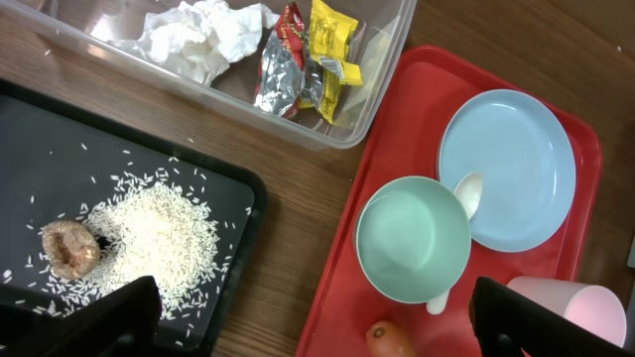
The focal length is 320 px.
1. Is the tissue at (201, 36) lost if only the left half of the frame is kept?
no
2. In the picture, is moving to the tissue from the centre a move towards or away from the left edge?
towards
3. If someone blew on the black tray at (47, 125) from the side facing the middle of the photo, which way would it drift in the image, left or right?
left
